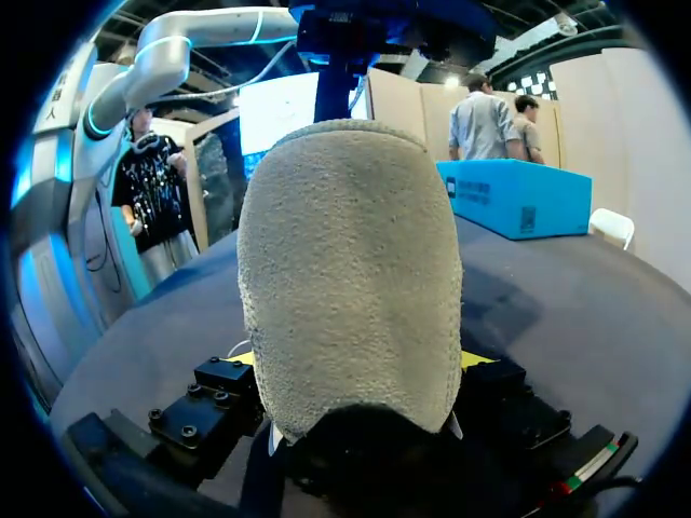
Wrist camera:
- pixel [492, 198] z distance from camera: 14.6 in
- farther object (pixel [272, 160] | pixel [227, 309]): Pixel [227, 309]
- pixel [437, 200] depth estimate: 2.5 in
- dist pixel [492, 198] to pixel [272, 160]: 16.9 in
